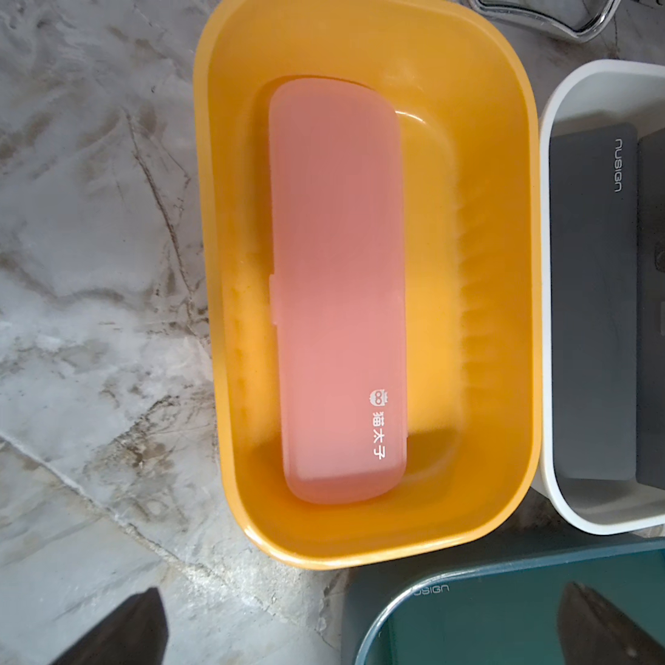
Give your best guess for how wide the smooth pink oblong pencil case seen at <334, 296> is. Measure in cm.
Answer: 7.6 cm.
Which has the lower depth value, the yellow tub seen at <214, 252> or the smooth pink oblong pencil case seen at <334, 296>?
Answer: The yellow tub.
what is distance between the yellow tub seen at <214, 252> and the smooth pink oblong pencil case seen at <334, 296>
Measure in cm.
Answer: 7.2 cm.
